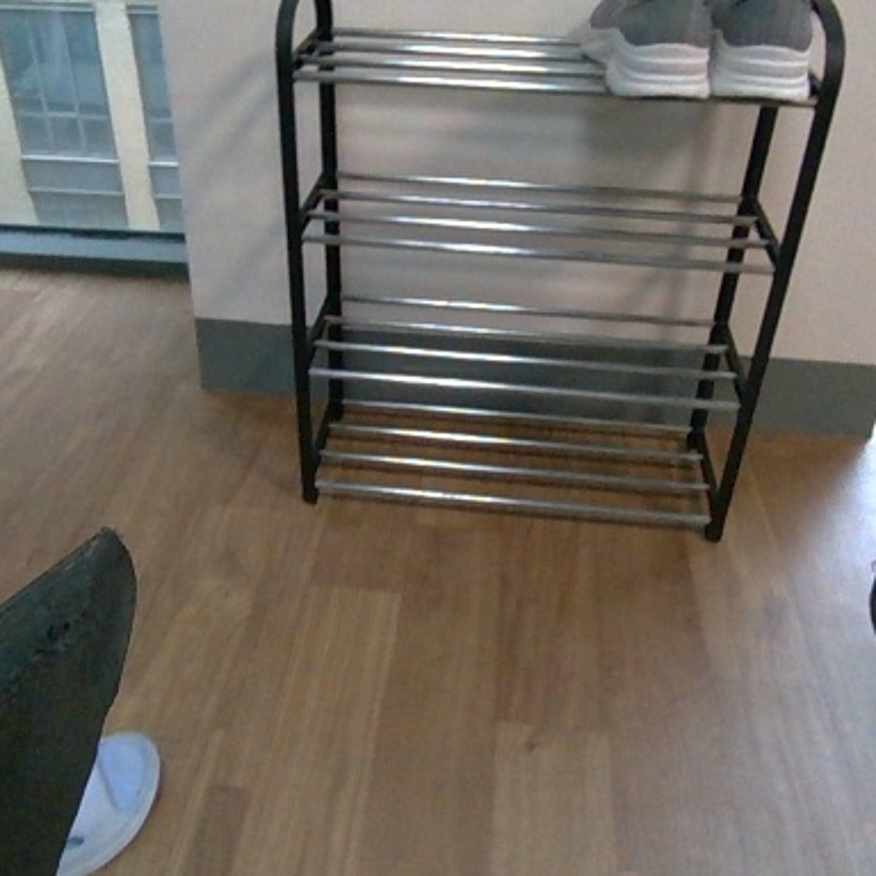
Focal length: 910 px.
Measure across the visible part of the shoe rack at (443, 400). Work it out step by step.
Physical size ≈ 47.4 cm
Edge pixels: (287, 246), (793, 269)
Size in the image = √((793 - 287)² + (269 - 246)²) = 507 px
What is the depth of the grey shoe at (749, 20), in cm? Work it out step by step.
Physical size ≈ 7.3 cm
Edge pixels: (714, 19), (810, 22)
Size in the image = √((810 - 714)² + (22 - 19)²) = 96 px
Distance from the camera = focal length × physical size / size in the image = 910 × 7.3 / 96 = 69.2 cm
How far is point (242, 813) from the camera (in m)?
0.724
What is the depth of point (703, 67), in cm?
71.1
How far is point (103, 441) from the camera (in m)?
1.153
